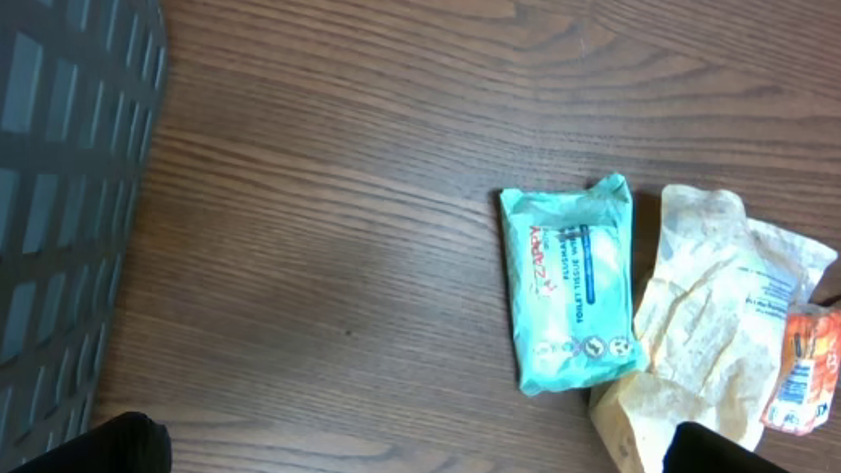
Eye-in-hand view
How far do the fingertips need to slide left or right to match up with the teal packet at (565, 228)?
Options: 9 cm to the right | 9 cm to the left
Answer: 9 cm to the right
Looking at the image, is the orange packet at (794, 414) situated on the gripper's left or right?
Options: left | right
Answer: right
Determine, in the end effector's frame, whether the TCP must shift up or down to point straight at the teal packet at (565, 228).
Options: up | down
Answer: down
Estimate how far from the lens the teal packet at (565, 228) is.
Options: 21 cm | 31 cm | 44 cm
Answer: 31 cm
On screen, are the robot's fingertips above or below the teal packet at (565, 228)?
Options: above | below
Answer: below
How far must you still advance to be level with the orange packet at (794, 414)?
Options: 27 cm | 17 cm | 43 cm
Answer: 17 cm
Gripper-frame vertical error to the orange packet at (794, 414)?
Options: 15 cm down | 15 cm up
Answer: 15 cm down
